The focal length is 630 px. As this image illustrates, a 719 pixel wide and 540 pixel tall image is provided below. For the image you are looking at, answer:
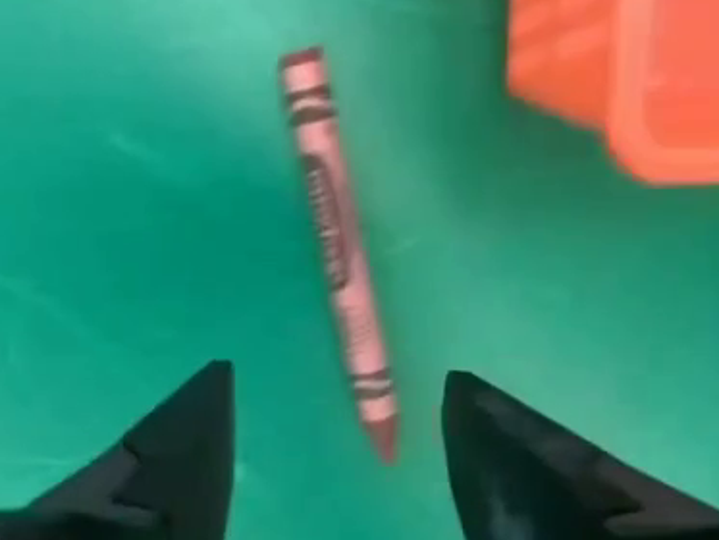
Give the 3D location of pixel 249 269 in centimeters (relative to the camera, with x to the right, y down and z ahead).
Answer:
(-2.4, 0.0, 13.5)

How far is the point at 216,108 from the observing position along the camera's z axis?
0.130 meters

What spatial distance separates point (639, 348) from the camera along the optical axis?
15.7cm

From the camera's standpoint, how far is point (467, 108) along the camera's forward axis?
5.55 inches

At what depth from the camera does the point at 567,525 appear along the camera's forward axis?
6.8 centimetres

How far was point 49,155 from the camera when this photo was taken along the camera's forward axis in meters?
0.124

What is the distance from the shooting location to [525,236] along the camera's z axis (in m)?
0.148

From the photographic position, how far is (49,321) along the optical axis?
12.8cm

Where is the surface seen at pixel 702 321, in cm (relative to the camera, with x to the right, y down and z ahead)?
(8.0, 1.2, 15.9)

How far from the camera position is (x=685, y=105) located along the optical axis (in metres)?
0.145

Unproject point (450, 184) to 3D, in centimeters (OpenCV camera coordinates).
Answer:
(1.9, -1.9, 14.3)

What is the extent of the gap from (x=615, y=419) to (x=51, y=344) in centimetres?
13.3

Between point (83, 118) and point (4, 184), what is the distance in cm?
2.2

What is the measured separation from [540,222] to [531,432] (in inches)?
2.99

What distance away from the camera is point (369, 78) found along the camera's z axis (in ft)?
0.447

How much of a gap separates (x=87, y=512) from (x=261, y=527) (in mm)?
94

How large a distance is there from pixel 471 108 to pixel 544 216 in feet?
0.097

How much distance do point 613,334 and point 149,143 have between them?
0.115 meters
